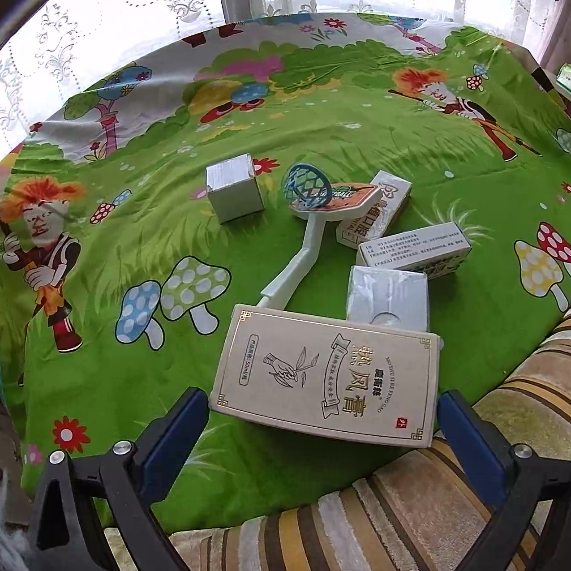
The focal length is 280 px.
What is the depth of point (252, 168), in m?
0.192
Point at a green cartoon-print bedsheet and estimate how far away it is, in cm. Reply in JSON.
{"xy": [106, 211], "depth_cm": 23.9}
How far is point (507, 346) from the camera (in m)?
0.163
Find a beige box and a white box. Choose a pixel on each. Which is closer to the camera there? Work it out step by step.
Beige box: pixel (312, 375), depth ~ 11.2 cm
White box: pixel (434, 251), depth ~ 15.5 cm
Depths: 11.2 < 15.5
Answer: beige box
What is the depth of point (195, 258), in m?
0.197
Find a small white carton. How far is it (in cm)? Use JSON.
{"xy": [375, 223], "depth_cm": 18.7}
